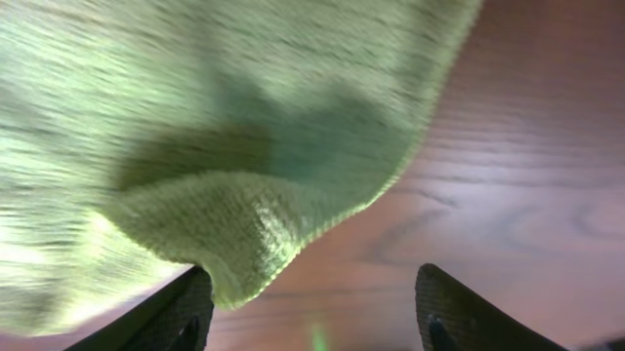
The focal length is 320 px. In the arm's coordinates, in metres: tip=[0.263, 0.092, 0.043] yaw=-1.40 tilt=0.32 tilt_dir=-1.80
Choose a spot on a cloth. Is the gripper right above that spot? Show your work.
Cloth: pixel (213, 120)
Spot straight below the gripper: (276, 198)
Offset right in the image ≈ -0.021 m
Offset up in the image ≈ 0.034 m
Image right, in the arm's axes = (cos(yaw), sin(yaw)) = (cos(-1.40), sin(-1.40)) = (0.170, -0.985)
Image up, in the arm's axes = (-sin(yaw), cos(yaw)) = (0.985, 0.170)
Move = offset right × image right + offset up × image up = -0.021 × (0.170, -0.985) + 0.034 × (0.985, 0.170) = (0.030, 0.026) m
Target = tip + move = (0.263, 0.092) + (0.030, 0.026) = (0.293, 0.118) m
Length of the move = √(0.030² + 0.026²) = 0.040 m
Lined up (within 0.02 m)? 0.040 ≥ 0.02, so no
